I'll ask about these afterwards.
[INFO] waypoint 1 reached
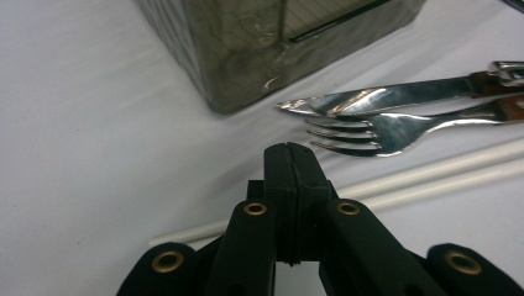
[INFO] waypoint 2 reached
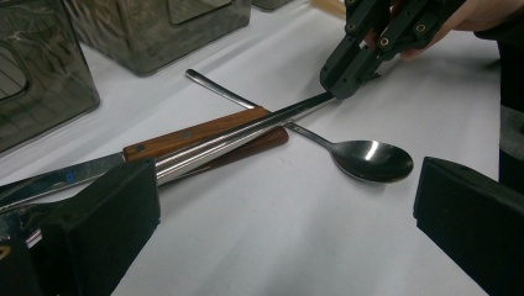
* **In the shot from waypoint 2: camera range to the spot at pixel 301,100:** 224 mm.
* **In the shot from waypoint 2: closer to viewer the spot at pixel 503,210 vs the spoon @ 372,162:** The spot at pixel 503,210.
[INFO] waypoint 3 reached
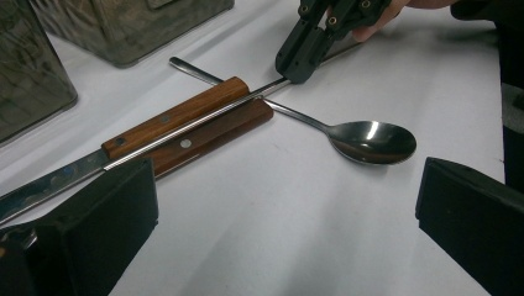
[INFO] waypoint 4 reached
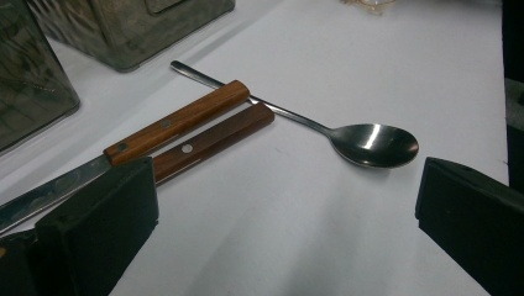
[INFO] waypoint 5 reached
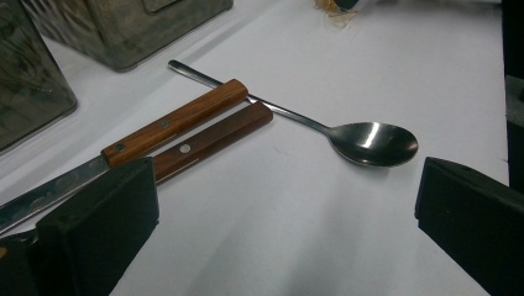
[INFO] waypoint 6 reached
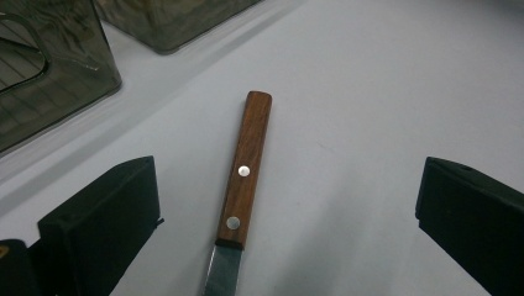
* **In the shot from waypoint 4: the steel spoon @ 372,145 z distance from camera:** 164 mm.
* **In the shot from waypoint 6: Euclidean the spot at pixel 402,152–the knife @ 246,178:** 103 mm.
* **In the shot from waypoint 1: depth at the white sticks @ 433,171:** 127 mm.
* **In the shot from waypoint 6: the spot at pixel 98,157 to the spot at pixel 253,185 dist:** 87 mm.
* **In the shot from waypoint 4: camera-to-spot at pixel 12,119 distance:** 147 mm.
